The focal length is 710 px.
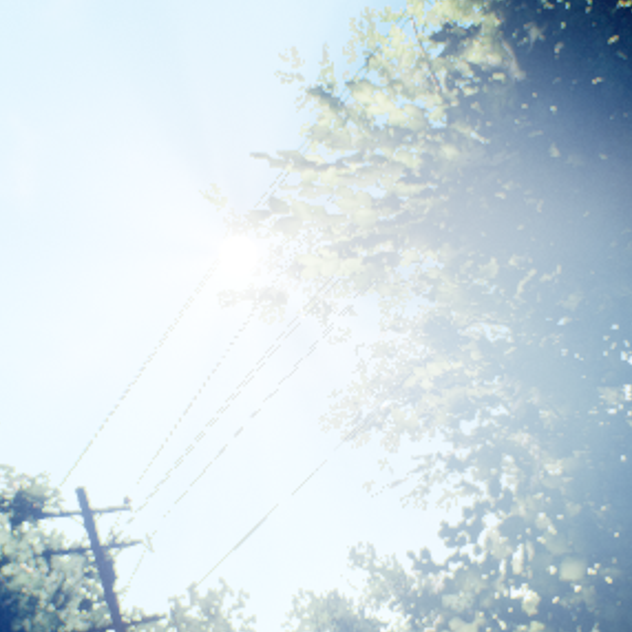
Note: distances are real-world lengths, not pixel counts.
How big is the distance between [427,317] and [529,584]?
2134 cm

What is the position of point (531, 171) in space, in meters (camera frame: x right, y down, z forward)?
(1.01, -0.67, 3.30)

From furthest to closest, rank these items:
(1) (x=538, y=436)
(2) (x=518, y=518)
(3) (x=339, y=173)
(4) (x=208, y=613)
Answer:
1. (4) (x=208, y=613)
2. (2) (x=518, y=518)
3. (3) (x=339, y=173)
4. (1) (x=538, y=436)

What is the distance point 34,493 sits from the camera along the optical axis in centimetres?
3313

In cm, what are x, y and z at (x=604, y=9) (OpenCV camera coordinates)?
(143, -150, 354)

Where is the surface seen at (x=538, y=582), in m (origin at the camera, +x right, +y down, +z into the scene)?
(1.14, 1.37, 3.48)

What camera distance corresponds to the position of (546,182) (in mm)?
3292

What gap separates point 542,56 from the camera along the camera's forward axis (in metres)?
3.77

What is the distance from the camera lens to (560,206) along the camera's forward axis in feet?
10.8

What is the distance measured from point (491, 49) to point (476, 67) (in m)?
0.28

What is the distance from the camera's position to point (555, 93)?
379 centimetres

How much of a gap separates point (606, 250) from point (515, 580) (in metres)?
1.76

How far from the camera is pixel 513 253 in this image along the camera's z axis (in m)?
3.32

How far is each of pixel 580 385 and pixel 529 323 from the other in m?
0.65

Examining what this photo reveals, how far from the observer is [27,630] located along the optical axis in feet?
64.7

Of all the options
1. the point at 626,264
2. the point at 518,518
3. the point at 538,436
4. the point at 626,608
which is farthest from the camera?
the point at 518,518

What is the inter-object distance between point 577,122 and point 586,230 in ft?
1.76

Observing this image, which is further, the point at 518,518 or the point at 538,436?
the point at 518,518

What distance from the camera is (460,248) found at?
129 inches

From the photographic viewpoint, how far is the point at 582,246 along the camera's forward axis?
3.04 metres

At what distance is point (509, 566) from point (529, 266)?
5.08 feet

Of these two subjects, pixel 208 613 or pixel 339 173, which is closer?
pixel 339 173

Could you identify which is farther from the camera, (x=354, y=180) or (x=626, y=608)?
(x=354, y=180)
